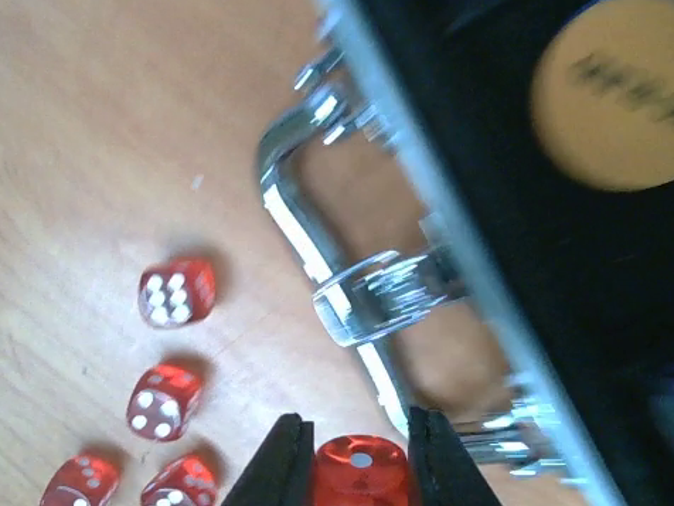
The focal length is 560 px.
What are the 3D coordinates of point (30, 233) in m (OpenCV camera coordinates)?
(-0.091, -0.006, 0.167)

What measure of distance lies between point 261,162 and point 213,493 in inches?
3.95

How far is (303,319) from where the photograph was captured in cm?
16.4

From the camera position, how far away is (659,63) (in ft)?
0.445

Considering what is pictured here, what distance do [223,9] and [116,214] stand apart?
66mm

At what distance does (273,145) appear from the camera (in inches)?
5.64

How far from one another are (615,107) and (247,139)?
99 mm

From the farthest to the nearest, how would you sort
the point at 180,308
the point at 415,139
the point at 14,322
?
the point at 14,322 > the point at 180,308 > the point at 415,139

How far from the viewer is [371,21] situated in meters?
0.121

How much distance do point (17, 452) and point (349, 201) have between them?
131 millimetres

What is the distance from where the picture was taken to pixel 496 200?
127 millimetres

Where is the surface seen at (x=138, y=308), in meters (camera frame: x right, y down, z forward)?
(-0.059, 0.016, 0.168)

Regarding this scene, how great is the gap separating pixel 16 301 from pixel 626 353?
0.177 m

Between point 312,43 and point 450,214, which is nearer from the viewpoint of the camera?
point 450,214

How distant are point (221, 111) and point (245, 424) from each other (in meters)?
0.093

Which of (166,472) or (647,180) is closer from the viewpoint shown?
(647,180)

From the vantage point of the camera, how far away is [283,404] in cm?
16.9

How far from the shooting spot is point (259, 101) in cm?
15.7

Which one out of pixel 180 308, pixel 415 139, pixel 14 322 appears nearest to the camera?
pixel 415 139

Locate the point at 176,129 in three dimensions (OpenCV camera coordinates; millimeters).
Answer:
(-46, -35, 160)

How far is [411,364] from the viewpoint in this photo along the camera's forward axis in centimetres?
16.4

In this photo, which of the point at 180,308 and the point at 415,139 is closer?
the point at 415,139

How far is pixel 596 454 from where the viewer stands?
0.436 ft
